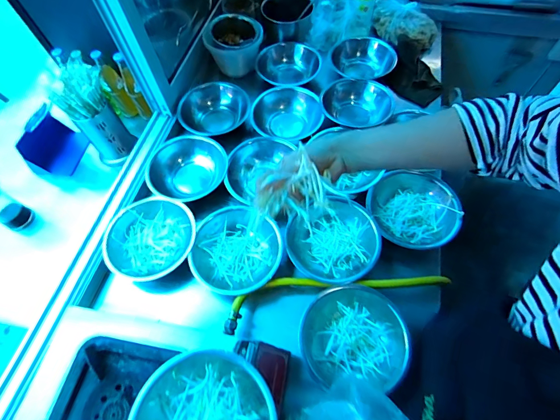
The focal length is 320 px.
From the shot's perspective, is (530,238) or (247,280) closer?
(247,280)

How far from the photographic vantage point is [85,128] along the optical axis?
30.90 inches

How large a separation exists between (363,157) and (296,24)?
70.8 cm

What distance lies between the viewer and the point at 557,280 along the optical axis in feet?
0.77

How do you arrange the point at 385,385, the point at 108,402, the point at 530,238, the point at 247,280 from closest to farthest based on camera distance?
1. the point at 108,402
2. the point at 385,385
3. the point at 247,280
4. the point at 530,238

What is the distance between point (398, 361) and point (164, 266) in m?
0.48

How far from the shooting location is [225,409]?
16.67 inches

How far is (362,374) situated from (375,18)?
99.4cm

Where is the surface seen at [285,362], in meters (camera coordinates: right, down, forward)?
(0.009, 0.258, 0.538)

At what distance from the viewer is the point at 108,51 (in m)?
0.83

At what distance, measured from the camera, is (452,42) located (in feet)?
3.57

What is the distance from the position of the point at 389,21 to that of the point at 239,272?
2.943 ft

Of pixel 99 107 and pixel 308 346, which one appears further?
pixel 99 107

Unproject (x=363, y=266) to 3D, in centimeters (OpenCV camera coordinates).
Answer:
(17.2, 11.6, 65.1)

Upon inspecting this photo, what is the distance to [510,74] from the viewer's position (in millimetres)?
1146

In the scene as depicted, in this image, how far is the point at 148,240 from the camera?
0.68m

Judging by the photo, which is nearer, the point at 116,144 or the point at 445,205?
the point at 445,205

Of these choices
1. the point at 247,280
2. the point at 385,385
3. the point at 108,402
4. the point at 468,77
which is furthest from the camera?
the point at 468,77

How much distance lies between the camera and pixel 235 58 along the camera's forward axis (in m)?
0.88

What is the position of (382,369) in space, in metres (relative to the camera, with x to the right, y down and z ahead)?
(0.178, 0.278, 0.553)

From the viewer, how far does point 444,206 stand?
26.12 inches

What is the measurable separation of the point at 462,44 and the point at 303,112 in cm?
68.4

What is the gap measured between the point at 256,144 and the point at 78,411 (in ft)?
1.89
